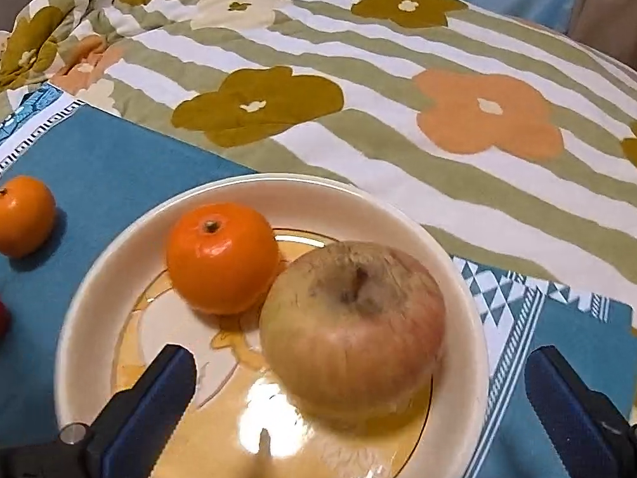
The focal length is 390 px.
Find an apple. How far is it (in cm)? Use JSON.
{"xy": [355, 326], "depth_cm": 12.4}
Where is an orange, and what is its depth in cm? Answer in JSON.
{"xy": [222, 266], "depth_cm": 16.2}
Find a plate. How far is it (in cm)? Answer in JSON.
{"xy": [92, 313], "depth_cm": 16.1}
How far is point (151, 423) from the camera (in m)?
0.076
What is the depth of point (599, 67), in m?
0.750
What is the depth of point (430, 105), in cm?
62.2
